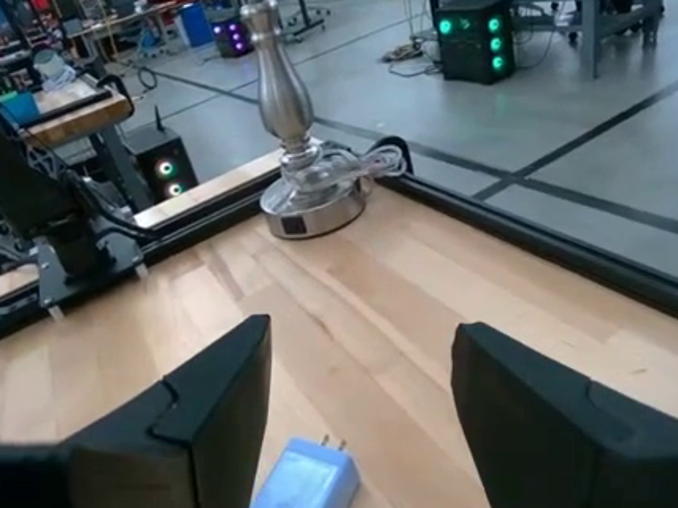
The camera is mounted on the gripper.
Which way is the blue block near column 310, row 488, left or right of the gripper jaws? left
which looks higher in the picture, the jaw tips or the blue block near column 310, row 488 the jaw tips
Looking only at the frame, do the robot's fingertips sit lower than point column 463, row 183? yes
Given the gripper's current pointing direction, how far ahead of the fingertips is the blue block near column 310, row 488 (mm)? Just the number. 133
